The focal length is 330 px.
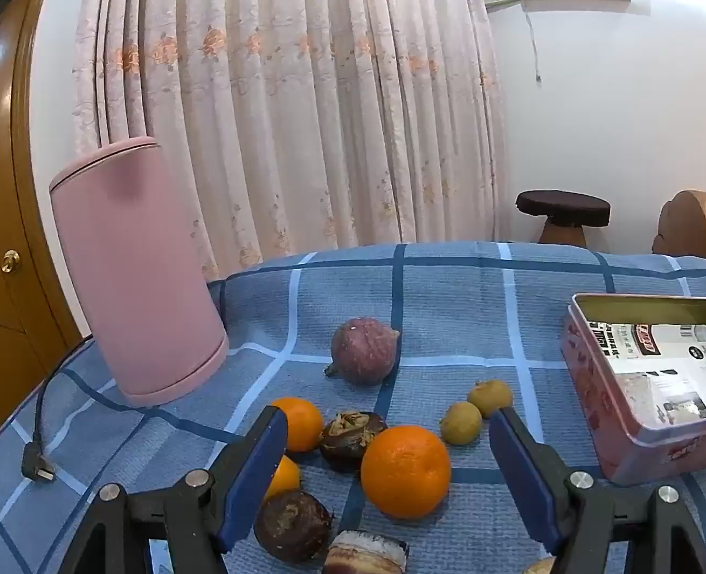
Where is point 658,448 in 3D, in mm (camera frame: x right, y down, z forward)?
(153, 77, 98)

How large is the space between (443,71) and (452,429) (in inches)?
76.05

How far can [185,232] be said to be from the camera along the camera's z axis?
286mm

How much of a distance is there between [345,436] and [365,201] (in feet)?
4.103

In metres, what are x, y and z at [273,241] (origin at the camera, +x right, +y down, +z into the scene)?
(-0.268, -0.154, 1.089)

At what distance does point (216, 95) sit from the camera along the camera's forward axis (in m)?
0.795

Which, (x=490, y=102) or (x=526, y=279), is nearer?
(x=526, y=279)

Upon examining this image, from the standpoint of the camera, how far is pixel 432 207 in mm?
1641

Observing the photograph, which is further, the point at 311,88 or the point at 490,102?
the point at 490,102

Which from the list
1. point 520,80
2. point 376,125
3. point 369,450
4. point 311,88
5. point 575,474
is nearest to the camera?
point 575,474

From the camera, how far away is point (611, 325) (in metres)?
0.227

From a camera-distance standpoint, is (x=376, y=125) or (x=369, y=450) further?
(x=376, y=125)

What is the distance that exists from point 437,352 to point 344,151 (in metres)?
1.120

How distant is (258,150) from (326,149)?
0.925ft

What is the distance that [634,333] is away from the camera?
21.7cm

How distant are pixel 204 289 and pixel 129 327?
9.1 centimetres

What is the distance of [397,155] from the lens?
135.1 centimetres

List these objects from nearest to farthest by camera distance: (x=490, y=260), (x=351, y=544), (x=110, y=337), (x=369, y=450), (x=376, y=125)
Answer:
(x=351, y=544) < (x=369, y=450) < (x=110, y=337) < (x=490, y=260) < (x=376, y=125)

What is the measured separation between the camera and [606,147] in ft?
5.465

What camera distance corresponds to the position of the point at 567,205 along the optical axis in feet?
5.167

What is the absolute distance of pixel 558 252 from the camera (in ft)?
0.921

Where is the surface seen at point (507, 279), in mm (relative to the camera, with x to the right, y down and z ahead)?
(140, -9, 280)

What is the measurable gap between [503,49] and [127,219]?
2680 mm
